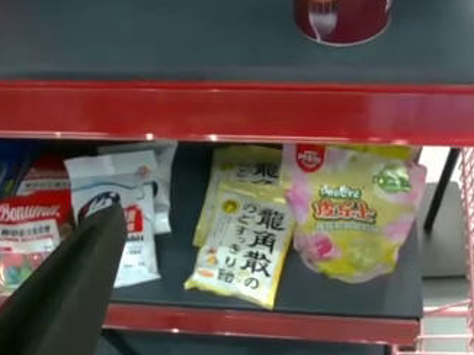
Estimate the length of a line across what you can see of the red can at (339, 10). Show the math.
Real size ≈ 6.0 cm
Endpoints: (294, 10), (390, 10)
Apparent size = 390 - 294 = 96 px
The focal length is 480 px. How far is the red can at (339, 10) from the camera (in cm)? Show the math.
Depth = focal length * real size / apparent size = 480 * 6.0 / 96 = 30.0 cm
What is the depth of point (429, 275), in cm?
117.4
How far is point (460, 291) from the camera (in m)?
1.177
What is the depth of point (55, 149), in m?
0.821
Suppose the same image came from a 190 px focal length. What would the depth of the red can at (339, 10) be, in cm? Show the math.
Depth = focal length * real size / apparent size = 190 * 6.0 / 96 = 11.9 cm
